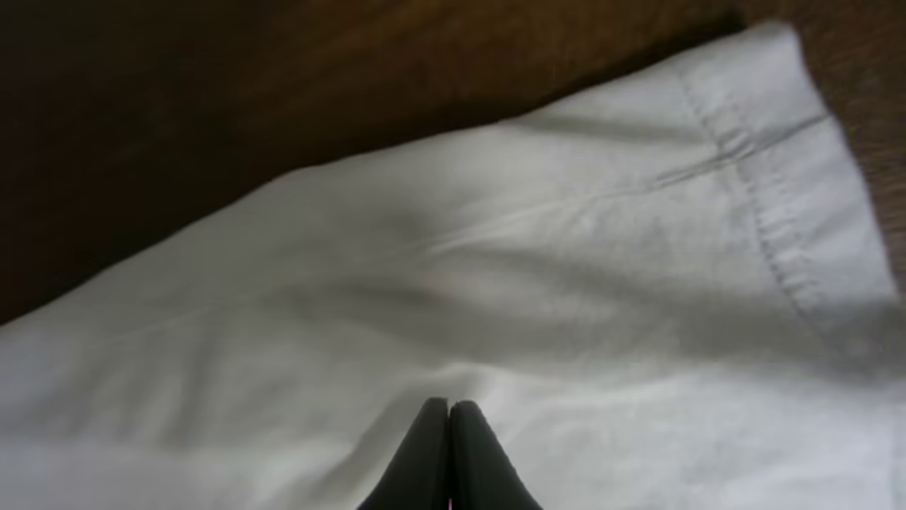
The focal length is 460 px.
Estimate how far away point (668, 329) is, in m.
0.108
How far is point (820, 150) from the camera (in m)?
0.094
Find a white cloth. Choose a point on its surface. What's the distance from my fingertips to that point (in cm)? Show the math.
Where the fingertips would meet: pixel (447, 422), depth ≈ 9.5 cm
White cloth: pixel (596, 264), depth ≈ 11.0 cm
Ahead = object depth − fingertip depth = 11.0 − 9.5 = 1.5 cm
Right of the fingertips ≈ 3.5 cm
Down from the fingertips ≈ -3.2 cm
Straight-line distance = √(ahead² + right² + down²) = √(1.5² + 3.5² + (-3.2)²) = 5.0 cm
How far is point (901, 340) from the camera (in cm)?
9.8
